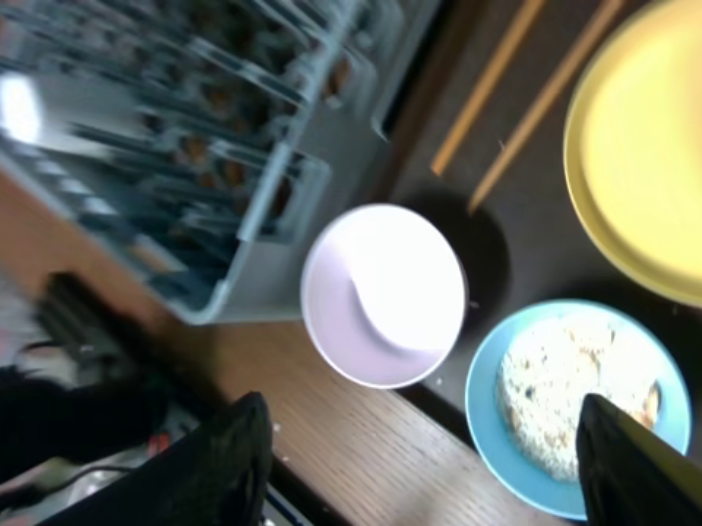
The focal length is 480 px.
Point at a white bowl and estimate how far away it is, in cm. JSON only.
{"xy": [385, 291], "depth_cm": 35.3}
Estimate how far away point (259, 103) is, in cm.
39.9
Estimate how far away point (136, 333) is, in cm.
47.6
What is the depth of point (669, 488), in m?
0.061
